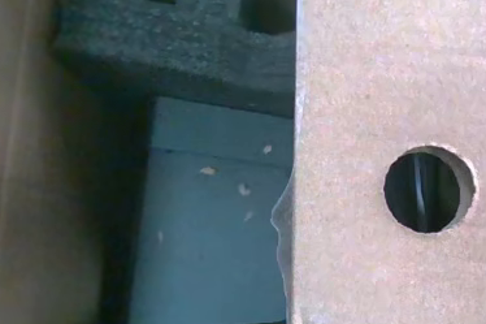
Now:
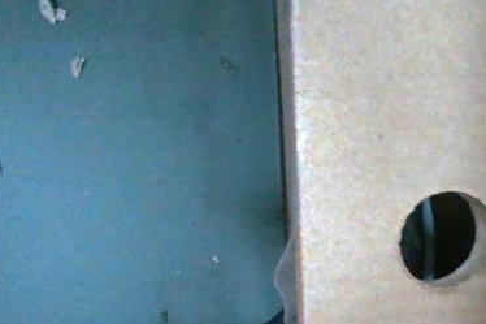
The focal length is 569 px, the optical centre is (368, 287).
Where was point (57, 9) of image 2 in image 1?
[247, 191]
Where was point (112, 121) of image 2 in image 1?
[258, 244]
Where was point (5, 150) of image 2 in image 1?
[206, 248]
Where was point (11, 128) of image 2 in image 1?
[211, 239]
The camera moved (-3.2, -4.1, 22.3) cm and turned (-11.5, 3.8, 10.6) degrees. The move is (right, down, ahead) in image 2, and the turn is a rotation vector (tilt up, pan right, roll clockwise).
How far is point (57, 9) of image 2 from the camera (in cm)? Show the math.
Same point in image 1: (247, 191)
Lens distortion: small
Without the rotation = (247, 191) rotated by (11.5, -3.8, -10.6) degrees = (172, 95)
Disparity in x = 172 - 57 = 115 px
Pixels from centre = 172 - 368 = -196 px
Depth = (focal length * move right - pixels from centre * move ahead) / disparity = (569 * (-3.2) - (-196) * 22.3) / 115 = (-1820.8 - (-4370.8)) / 115 = 2550 / 115 = 22.2 cm
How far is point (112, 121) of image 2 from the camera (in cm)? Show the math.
Same point in image 1: (258, 244)
Lens distortion: small
Without the rotation = (258, 244) rotated by (11.5, -3.8, -10.6) degrees = (197, 151)
Disparity in x = 197 - 112 = 85 px
Pixels from centre = 197 - 368 = -171 px
Depth = (focal length * move right - pixels from centre * move ahead) / disparity = (569 * (-3.2) - (-171) * 22.3) / 85 = (-1820.8 - (-3813.3)) / 85 = 1992.5 / 85 = 23.4 cm
